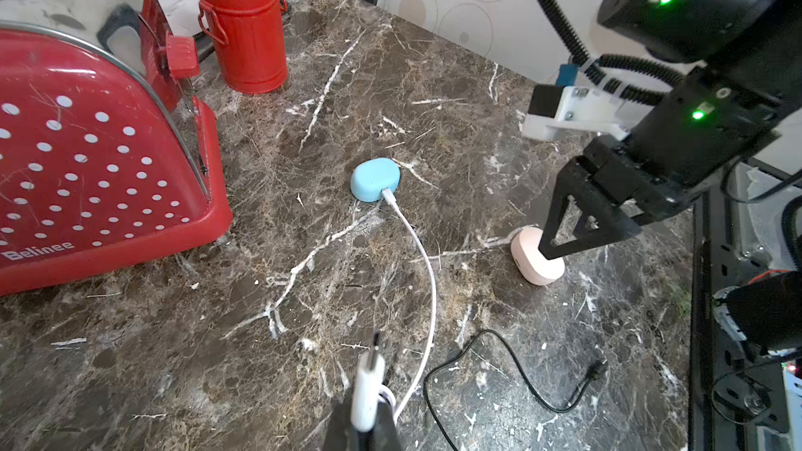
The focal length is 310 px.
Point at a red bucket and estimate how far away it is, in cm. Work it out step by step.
Position in the image: (243, 2)
Opposite edges: (204, 30), (281, 19)
Size in the image = √((281 − 204)² + (30 − 19)²) = 78 px
Actual size ≈ 9.2 cm
Distance from the camera = focal length × actual size / size in the image = 310 × 9.2 / 78 = 36.6 cm
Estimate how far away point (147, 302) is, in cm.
29.0
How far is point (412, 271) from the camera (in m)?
0.336
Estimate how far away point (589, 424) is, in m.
0.287
